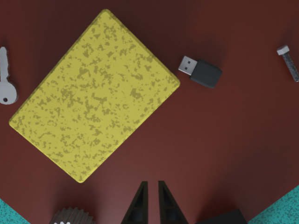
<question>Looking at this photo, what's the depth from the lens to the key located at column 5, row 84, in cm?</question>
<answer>Approximately 20.0 cm</answer>
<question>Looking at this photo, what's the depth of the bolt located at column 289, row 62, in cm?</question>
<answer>Approximately 18.8 cm</answer>
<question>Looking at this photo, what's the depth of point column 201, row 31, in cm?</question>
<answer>Approximately 19.0 cm</answer>
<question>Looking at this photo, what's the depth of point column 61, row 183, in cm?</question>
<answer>Approximately 22.5 cm</answer>
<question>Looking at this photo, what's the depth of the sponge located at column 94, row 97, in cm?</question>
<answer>Approximately 16.6 cm</answer>
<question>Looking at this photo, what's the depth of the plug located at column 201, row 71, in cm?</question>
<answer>Approximately 18.8 cm</answer>
